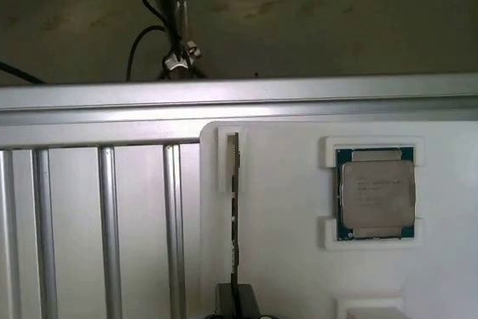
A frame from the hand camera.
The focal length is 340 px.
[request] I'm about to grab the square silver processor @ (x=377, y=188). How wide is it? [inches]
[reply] 1.7 inches
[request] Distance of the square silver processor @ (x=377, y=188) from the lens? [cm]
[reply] 18.5 centimetres
